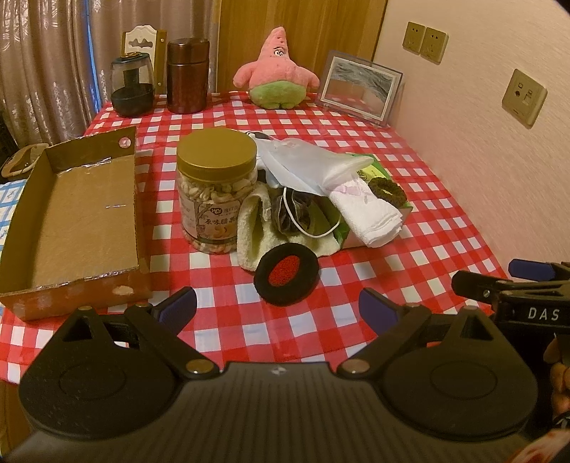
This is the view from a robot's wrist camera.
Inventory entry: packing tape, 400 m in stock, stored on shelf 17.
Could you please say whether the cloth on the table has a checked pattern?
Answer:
Yes, it does.
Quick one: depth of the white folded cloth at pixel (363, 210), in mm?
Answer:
286 mm
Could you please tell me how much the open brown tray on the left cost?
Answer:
Sorry, the photo can't show that.
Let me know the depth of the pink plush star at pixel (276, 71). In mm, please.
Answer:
600 mm
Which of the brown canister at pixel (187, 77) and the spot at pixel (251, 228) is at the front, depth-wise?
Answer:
The spot at pixel (251, 228)
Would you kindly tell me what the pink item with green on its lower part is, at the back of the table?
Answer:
It is a star-shaped plush toy.
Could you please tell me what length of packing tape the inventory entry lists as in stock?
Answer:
The entry lists 400 m of packing tape in stock.
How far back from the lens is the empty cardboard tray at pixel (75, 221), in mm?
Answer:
343 mm
